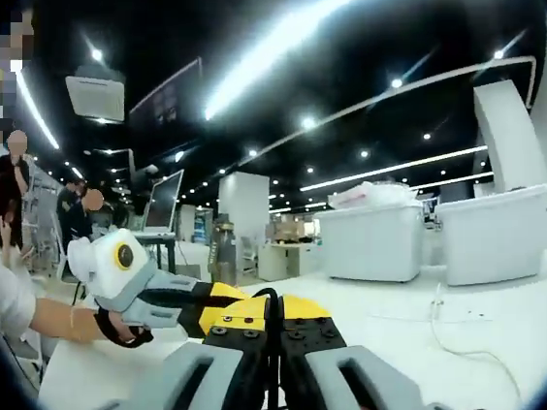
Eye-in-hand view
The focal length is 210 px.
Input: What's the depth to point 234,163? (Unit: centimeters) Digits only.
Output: 514.7
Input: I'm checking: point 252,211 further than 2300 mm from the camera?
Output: Yep
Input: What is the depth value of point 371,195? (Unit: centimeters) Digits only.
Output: 65.7
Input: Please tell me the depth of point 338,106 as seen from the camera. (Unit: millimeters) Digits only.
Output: 2906
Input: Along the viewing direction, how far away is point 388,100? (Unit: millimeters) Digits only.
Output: 2607
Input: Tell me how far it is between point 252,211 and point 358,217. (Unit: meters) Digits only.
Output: 4.736
